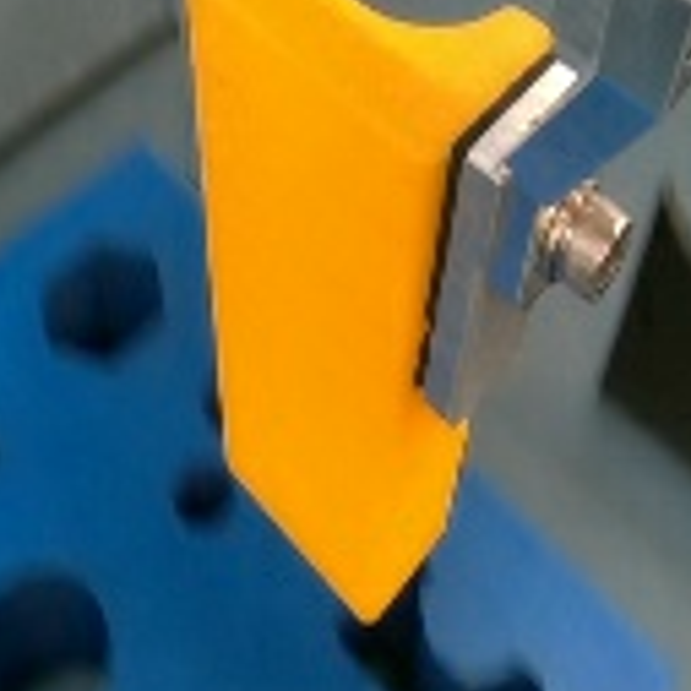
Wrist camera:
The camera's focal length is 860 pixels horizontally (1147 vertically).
1. Which is nearer to us in this shot, pixel <269, 541> or pixel <236, 459>?
Pixel <236, 459>.
2. From this vantage point, how far off is pixel <590, 476> in cm?
About 31.2 centimeters.
3. Which of the two, pixel <258, 89> or pixel <111, 356>, is further from the camera?
Pixel <111, 356>.
4. Relative to the camera, is pixel <525, 486> nearer than pixel <138, 633>? Reply YES or NO.
NO.
5. how far away is pixel <236, 459> from pixel <590, 476>
Give it in cm.
About 16.9 centimeters.
